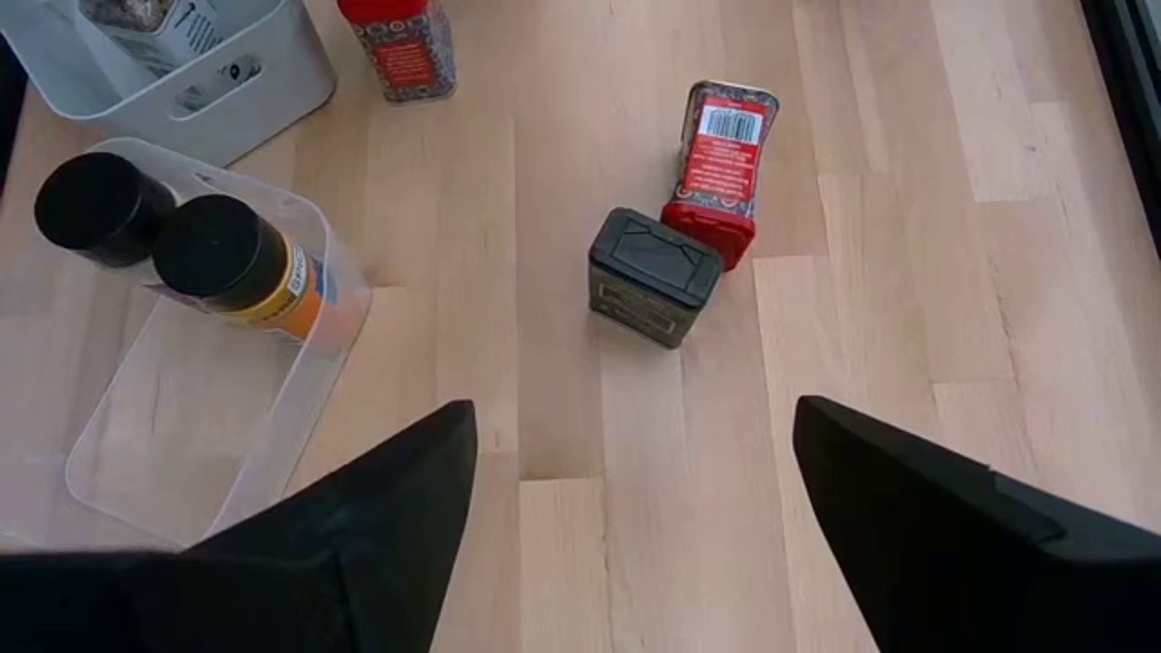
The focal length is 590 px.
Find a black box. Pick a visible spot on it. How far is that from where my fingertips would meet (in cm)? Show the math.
Where the fingertips would meet: at (634, 425), depth ≈ 10.9 cm
Black box: at (655, 271), depth ≈ 26.8 cm
Forward = object depth - fingertip depth = 26.8 - 10.9 = 15.9 cm
Right of the fingertips ≈ 2.5 cm
Down from the fingertips ≈ -4.3 cm
Total distance = √(forward² + right² + down²) = √(15.9² + 2.5² + (-4.3)²) = 16.7 cm
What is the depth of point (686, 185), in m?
0.293
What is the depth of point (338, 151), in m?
0.378
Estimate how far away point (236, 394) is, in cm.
33.8
